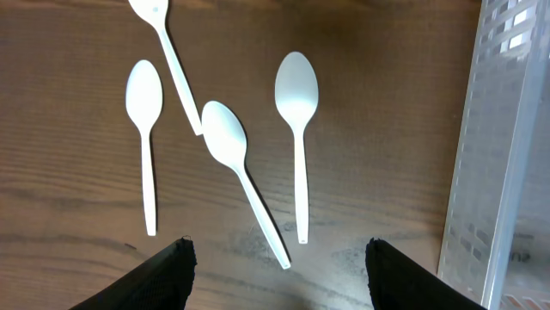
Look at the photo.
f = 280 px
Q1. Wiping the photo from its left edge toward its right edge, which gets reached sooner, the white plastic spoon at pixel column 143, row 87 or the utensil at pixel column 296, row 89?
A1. The white plastic spoon

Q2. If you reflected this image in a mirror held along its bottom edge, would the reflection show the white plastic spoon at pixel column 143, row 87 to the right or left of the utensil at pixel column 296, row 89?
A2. Left

